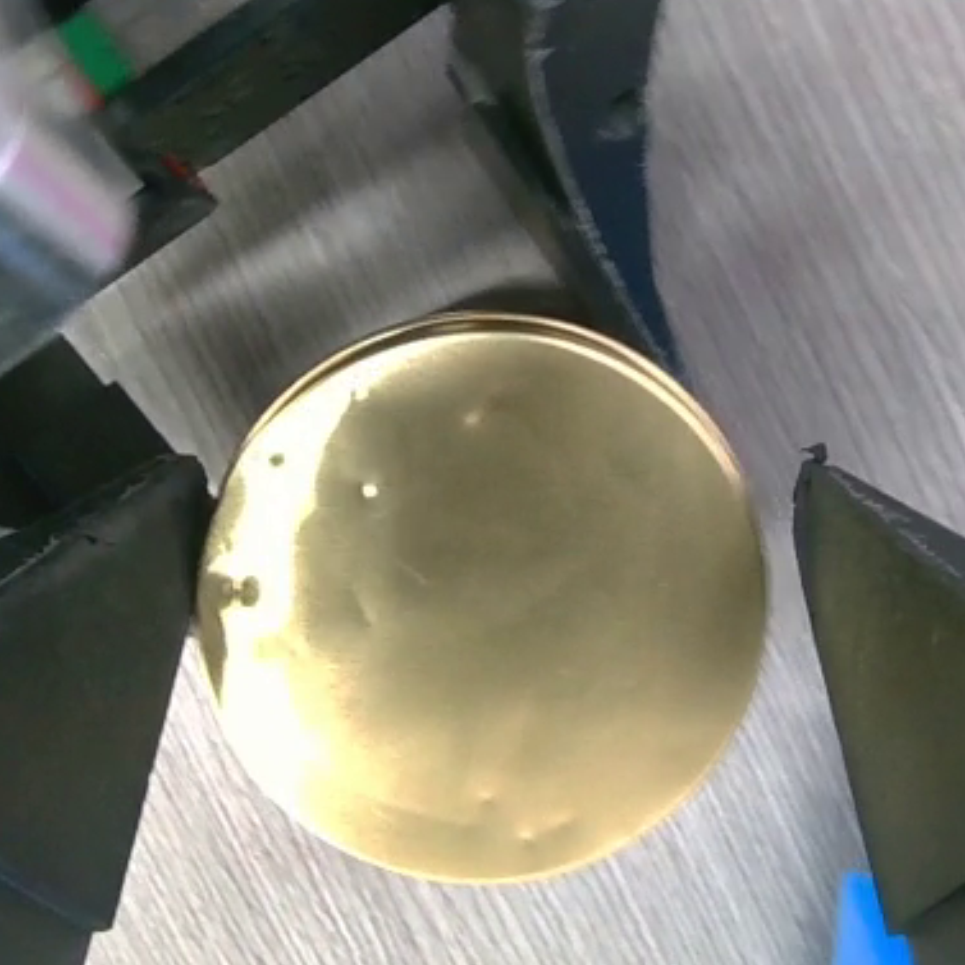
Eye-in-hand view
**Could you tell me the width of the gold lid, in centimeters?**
7.9 centimeters

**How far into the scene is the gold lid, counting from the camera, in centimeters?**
14.1 centimeters

